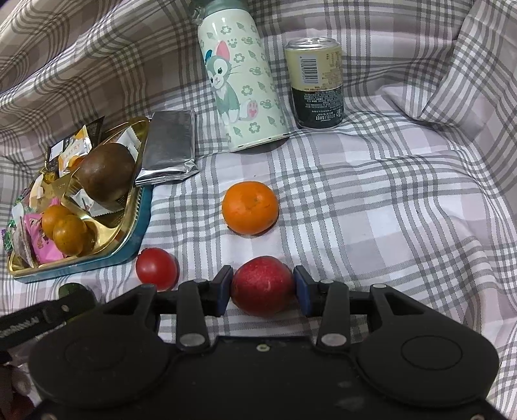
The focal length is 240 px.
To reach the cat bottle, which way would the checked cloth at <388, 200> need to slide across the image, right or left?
left
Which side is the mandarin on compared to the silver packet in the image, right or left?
right
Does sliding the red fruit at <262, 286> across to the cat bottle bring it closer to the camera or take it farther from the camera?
farther
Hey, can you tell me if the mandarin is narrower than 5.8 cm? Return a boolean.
True
